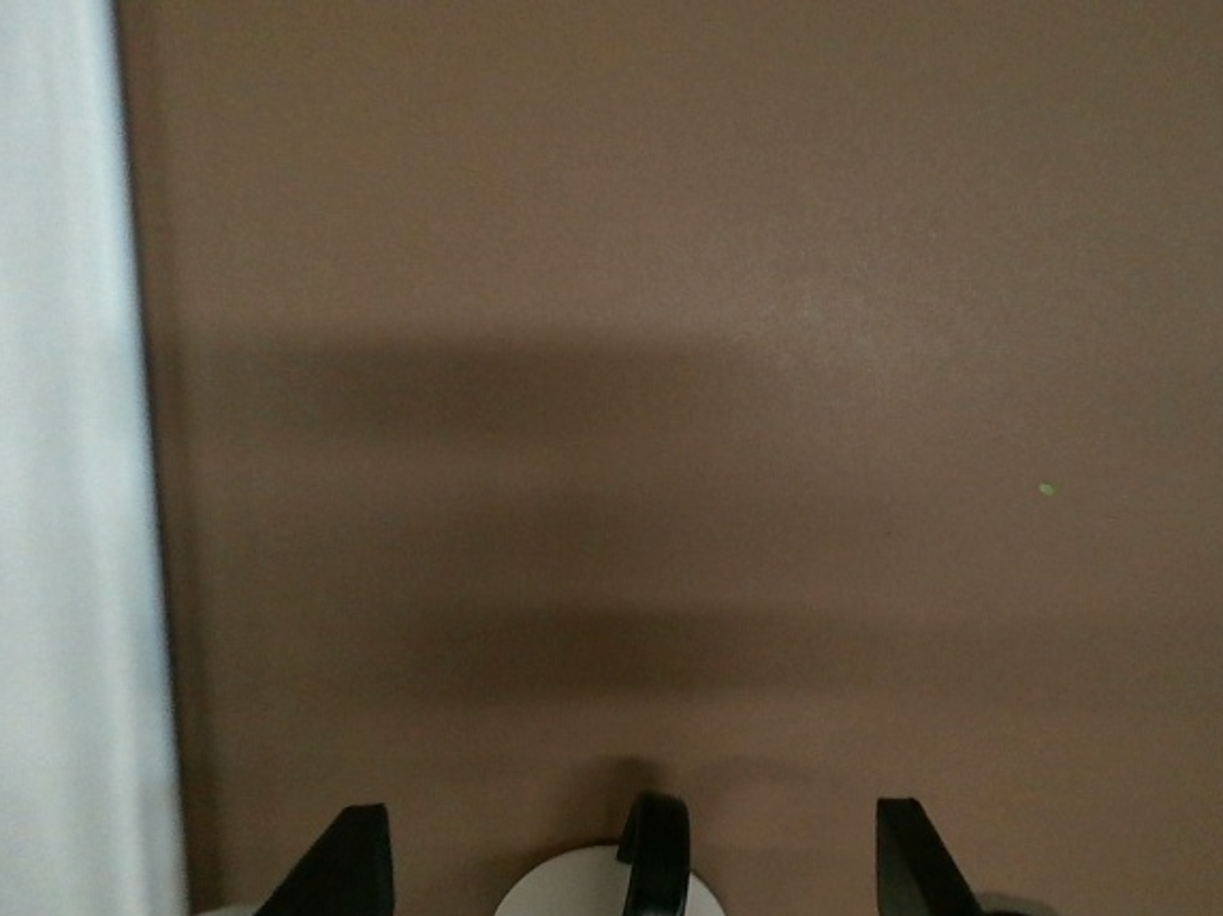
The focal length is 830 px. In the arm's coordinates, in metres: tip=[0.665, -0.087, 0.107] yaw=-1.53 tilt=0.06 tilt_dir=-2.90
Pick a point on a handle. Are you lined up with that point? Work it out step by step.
Handle: at (652, 893)
Going straight down, the gripper lands at: (648, 637)
Gap right in the image ≈ 0.002 m
Gap up in the image ≈ -0.047 m
Image right, in the arm's axes = (cos(yaw), sin(yaw)) = (cos(-1.53), sin(-1.53)) = (0.041, -0.999)
Image up, in the arm's axes = (-sin(yaw), cos(yaw)) = (0.999, 0.041)
Move = gap right * image right + gap up * image up = 0.002 * (0.041, -0.999) + (-0.047) * (0.999, 0.041) = (-0.047, -0.004) m
Target = tip + move = (0.665, -0.087) + (-0.047, -0.004) = (0.618, -0.091) m
Distance to move = sqrt((-0.047)^2 + (-0.004)^2) = 0.047 m
Lined up (within 0.02 m)? 0.047 >= 0.02, so no
